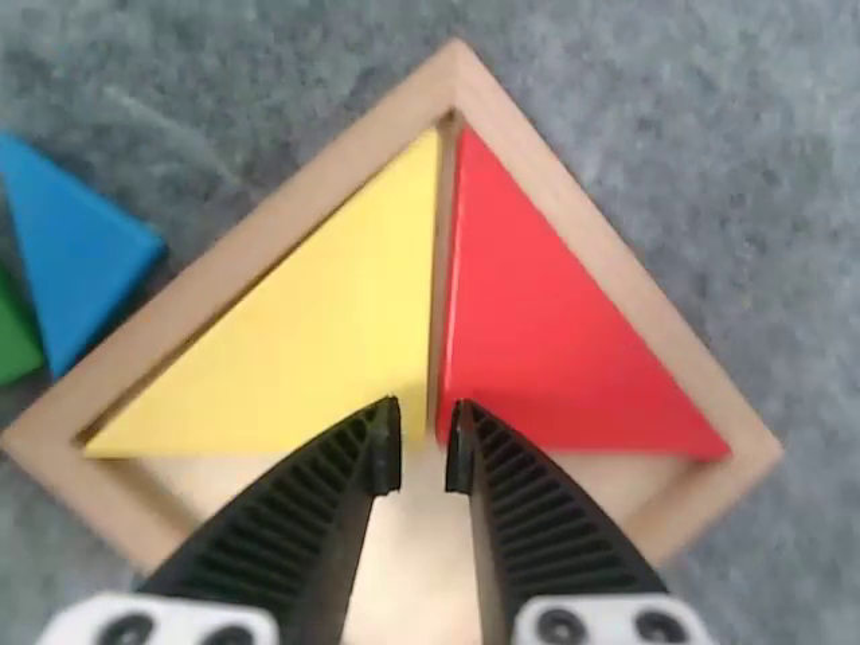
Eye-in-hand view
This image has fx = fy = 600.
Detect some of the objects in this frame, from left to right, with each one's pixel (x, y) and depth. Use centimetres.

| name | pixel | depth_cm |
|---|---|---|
| blue triangle block | [83, 255] | 12.0 |
| wooden tray | [143, 508] | 12.8 |
| yellow triangle block | [341, 324] | 13.1 |
| red triangle block | [531, 336] | 13.3 |

